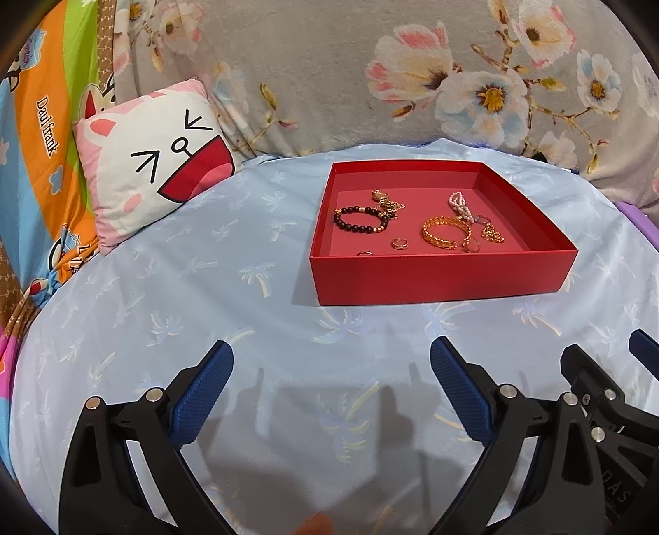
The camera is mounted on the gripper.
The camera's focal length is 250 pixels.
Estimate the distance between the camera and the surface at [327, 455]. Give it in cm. 11.2 cm
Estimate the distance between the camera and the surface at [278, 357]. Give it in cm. 16.9 cm
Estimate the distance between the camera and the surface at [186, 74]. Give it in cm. 44.1 cm
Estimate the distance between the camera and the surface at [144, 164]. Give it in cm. 35.4 cm
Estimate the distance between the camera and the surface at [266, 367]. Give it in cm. 16.3 cm
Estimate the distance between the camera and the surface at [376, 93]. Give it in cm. 41.8 cm
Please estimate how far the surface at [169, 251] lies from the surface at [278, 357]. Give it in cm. 24.9 cm
